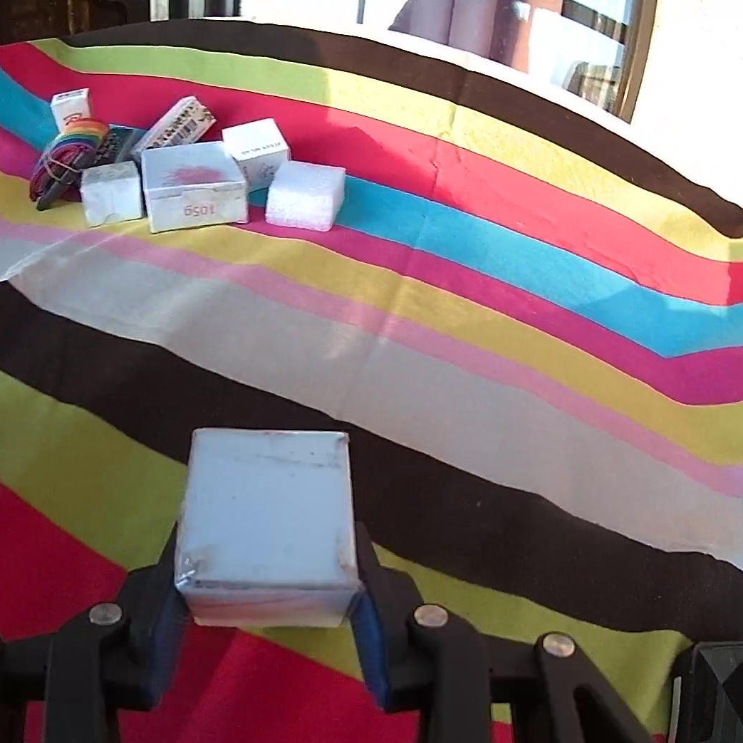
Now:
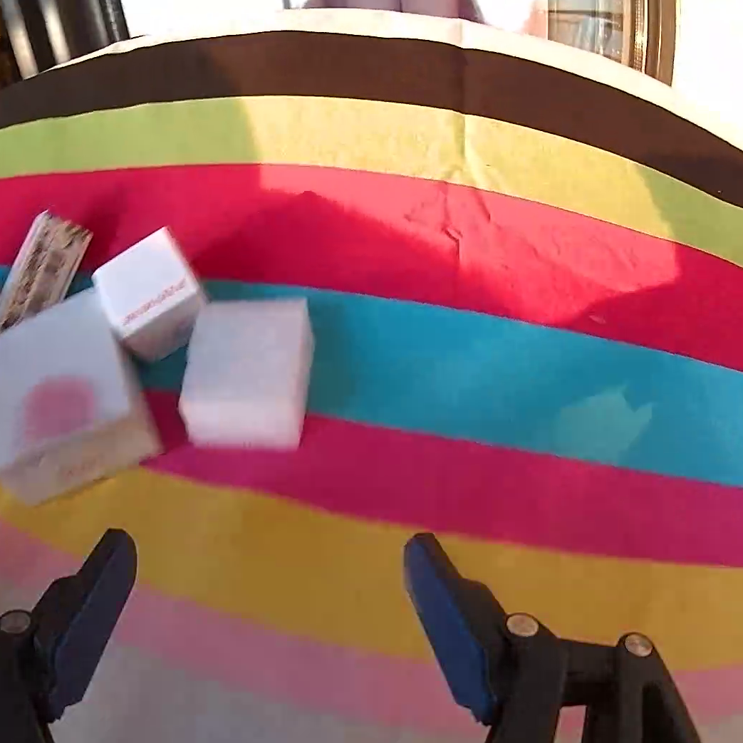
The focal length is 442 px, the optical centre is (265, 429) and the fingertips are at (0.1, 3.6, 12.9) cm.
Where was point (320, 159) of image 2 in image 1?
[366, 111]
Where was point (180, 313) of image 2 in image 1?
[272, 160]
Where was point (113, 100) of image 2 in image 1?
[242, 49]
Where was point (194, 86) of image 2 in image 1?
[297, 55]
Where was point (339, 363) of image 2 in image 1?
[356, 207]
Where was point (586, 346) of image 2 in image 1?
[506, 233]
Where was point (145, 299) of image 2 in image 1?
[256, 146]
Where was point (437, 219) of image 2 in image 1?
[428, 155]
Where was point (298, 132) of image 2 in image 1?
[356, 95]
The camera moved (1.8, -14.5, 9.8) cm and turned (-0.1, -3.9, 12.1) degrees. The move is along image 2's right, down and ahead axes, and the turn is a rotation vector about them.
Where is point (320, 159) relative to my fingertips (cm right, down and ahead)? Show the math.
Same point in image 1: (366, 111)
Lens distortion: too large to triangulate
Estimated depth ≈ 19.0 cm
Right of the camera ≈ 2.7 cm
Down from the camera ≈ -13.5 cm
Offset = (right, down, depth) − fingertips = (2.7, -13.5, 19.0) − (0.1, 3.6, 12.9) = (2.6, -17.1, 6.1) cm
Would the fingertips close on that exact spot? no
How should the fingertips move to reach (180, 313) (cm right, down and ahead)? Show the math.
Same point in image 1: (272, 160)
Lens distortion: too large to triangulate
Estimated depth ≈ 18.0 cm
Right of the camera ≈ -3.6 cm
Down from the camera ≈ -4.9 cm
Offset = (right, down, depth) − fingertips = (-3.6, -4.9, 18.0) − (0.1, 3.6, 12.9) = (-3.7, -8.5, 5.1) cm
Would the fingertips close on that exact spot? no
